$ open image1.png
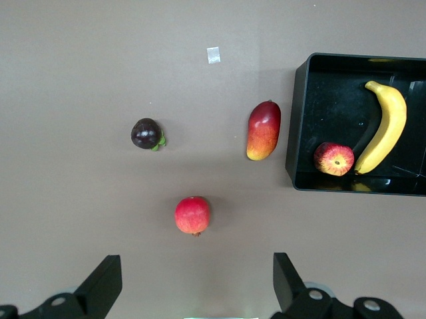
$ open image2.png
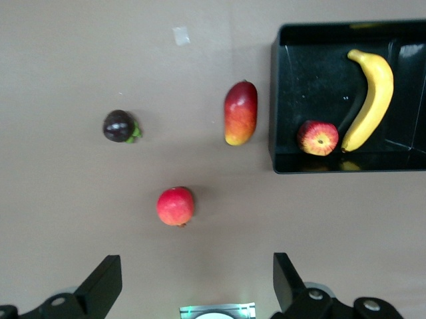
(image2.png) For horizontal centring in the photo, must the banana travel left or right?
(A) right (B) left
(B) left
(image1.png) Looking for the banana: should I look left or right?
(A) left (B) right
(B) right
